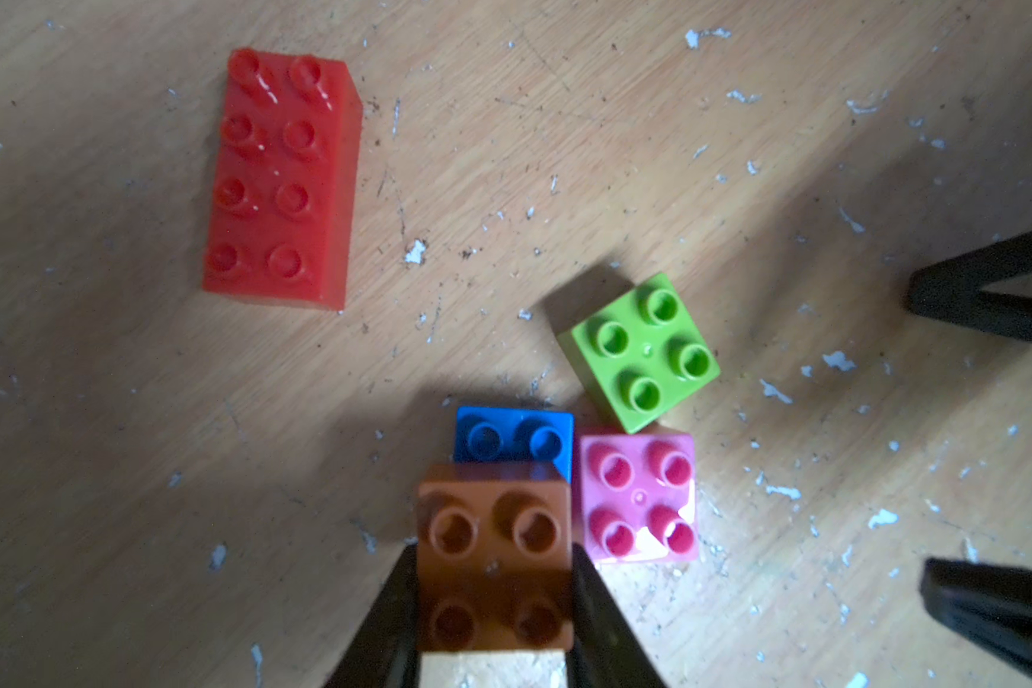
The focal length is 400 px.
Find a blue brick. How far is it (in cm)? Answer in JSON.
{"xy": [498, 434], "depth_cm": 10.3}
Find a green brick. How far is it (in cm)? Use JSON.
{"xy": [640, 357], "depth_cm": 10.8}
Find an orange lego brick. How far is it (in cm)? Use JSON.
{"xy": [494, 511], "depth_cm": 8.0}
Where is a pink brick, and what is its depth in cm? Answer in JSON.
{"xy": [632, 486], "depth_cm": 10.6}
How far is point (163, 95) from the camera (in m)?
0.12
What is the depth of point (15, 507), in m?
0.11
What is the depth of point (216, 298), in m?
0.12
